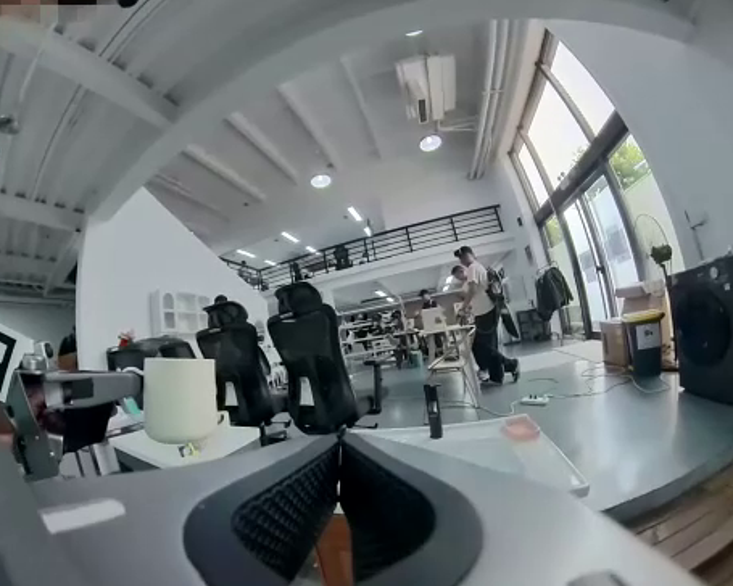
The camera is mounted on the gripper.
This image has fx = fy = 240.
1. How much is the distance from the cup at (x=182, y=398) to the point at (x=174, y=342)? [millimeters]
2103 mm
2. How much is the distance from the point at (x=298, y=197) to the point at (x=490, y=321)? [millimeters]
6941 mm
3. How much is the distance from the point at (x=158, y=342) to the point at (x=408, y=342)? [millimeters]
4562 mm
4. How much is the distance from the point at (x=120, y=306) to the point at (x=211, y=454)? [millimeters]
3078 mm
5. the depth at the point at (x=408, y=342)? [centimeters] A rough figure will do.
525 cm
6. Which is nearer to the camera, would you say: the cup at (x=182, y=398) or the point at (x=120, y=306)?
the cup at (x=182, y=398)
